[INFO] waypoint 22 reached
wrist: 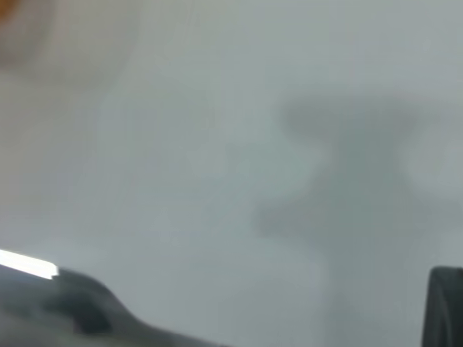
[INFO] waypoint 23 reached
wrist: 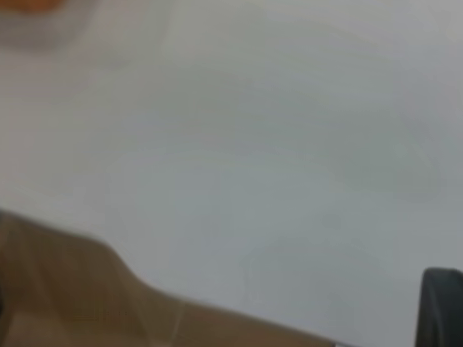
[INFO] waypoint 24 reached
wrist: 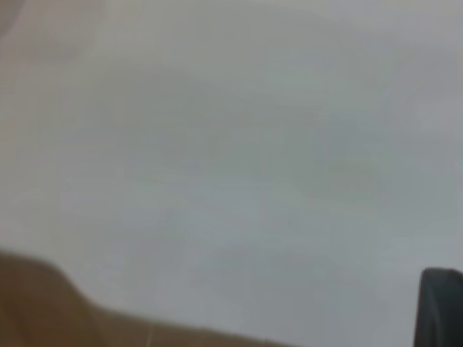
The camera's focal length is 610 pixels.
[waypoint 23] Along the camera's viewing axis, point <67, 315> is 1.30 m out.
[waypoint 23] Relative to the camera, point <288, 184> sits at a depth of 0.47 m.
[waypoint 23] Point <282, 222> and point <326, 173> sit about 0.05 m from each other.
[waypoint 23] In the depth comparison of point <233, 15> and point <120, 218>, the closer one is point <120, 218>.
